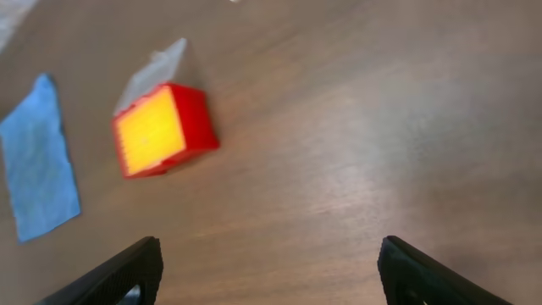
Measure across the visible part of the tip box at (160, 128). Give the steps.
Physical span ≈ 13.3 cm
Endpoints: (115, 142), (209, 114)
Span in pixels = √((209 - 115)² + (142 - 114)²) = 98 px
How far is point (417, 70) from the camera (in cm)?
24.5
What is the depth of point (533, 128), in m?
0.209
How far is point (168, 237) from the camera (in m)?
0.414
